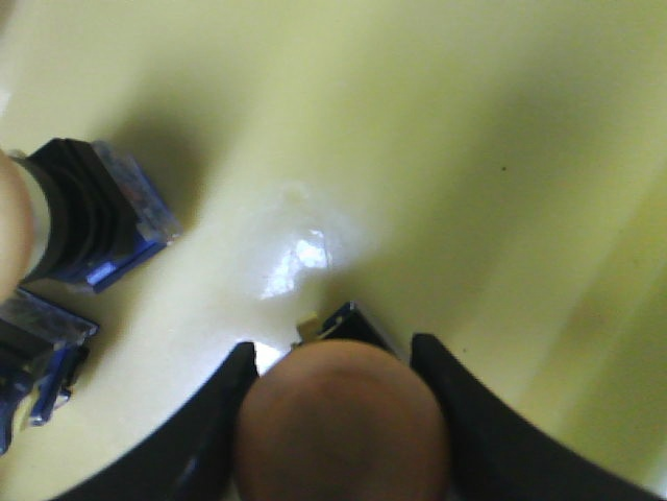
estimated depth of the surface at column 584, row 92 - 0.154 meters.
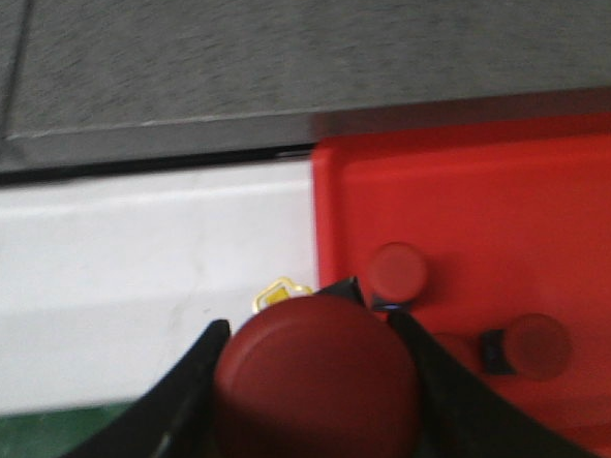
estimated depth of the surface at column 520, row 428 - 0.070 meters.
